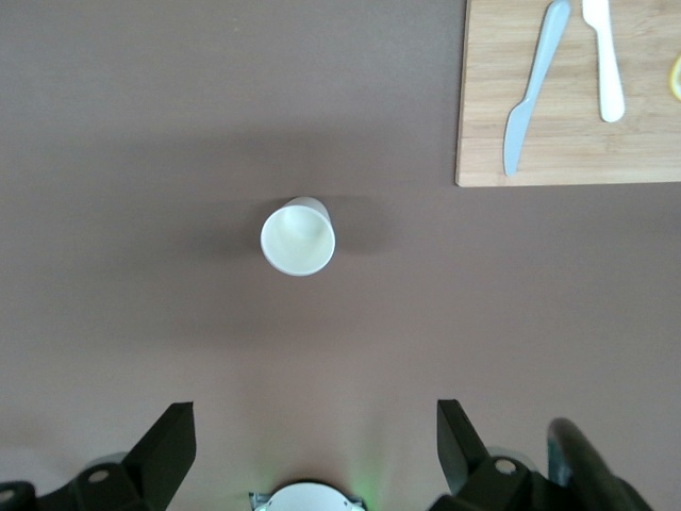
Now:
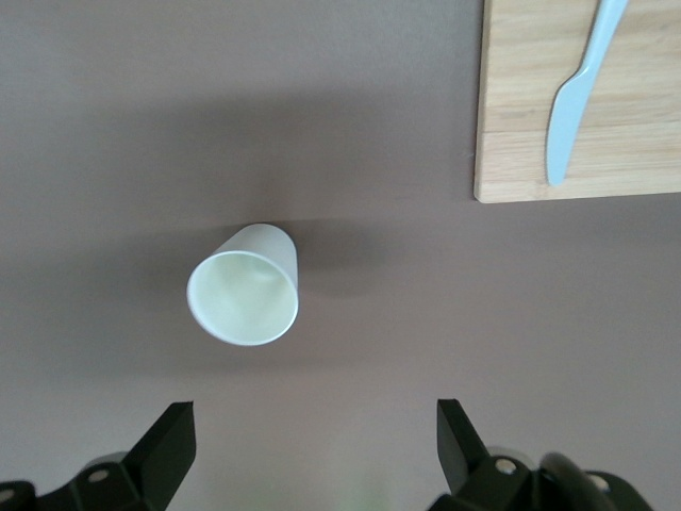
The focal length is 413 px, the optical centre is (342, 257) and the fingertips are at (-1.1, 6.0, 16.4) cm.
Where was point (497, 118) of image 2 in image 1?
[471, 129]
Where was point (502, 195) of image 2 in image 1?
[474, 181]
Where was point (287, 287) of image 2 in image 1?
[328, 234]
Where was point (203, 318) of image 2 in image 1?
[269, 255]
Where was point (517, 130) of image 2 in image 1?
[484, 137]
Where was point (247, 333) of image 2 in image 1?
[297, 266]
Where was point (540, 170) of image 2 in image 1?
[499, 165]
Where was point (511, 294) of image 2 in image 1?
[482, 258]
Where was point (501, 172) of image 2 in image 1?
[473, 165]
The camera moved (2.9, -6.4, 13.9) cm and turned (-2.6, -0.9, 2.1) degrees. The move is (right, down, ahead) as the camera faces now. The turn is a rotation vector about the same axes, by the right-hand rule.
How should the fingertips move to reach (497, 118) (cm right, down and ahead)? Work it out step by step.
Match in image 1: (471, 129)
Lens distortion: small
With the camera's turn undone = (471, 129) rotated by (2.6, 0.9, -2.1) degrees = (475, 103)
Shift in x = 475 - 497 = -22 px
Pixels from centre = 475 - 342 = 133 px
Depth = (focal length * move right - pixels from centre * move ahead) / shift = (413 * 2.9 - 133 * 13.9) / (-22) = (1197.7 - 1848.7) / (-22) = -651 / (-22) = 29.6 cm
Right of the camera = (x - centre x) * depth / focal length = (497 - 342) * 29.6 / 413 = 11.1 cm
Down from the camera = (y - centre y) * depth / focal length = (118 - 257) * 29.6 / 413 = -10.0 cm
Offset = (right, down, depth) - fingertips = (11.1, -10.0, 29.6) - (-1.1, 6.0, 16.4) = (12.2, -16.0, 13.2) cm
Between the fingers? no
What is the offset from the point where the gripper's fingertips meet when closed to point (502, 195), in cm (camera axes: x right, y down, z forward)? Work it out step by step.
Match in image 1: (474, 181)
Lens distortion: small
With the camera's turn undone = (474, 181) rotated by (2.6, 0.9, -2.1) degrees = (479, 156)
Shift in y = 156 - 195 = -39 px
Pixels from centre = 156 - 257 = -101 px
Depth = (focal length * move down - pixels from centre * move ahead) / shift = (413 * (-6.4) - (-101) * 13.9) / (-39) = (-2643.2 - (-1403.9)) / (-39) = -1239.3 / (-39) = 31.8 cm
Right of the camera = (x - centre x) * depth / focal length = (502 - 342) * 31.8 / 413 = 12.3 cm
Down from the camera = (y - centre y) * depth / focal length = (195 - 257) * 31.8 / 413 = -4.8 cm
Offset = (right, down, depth) - fingertips = (12.3, -4.8, 31.8) - (-1.1, 6.0, 16.4) = (13.4, -10.8, 15.4) cm
Between the fingers? no
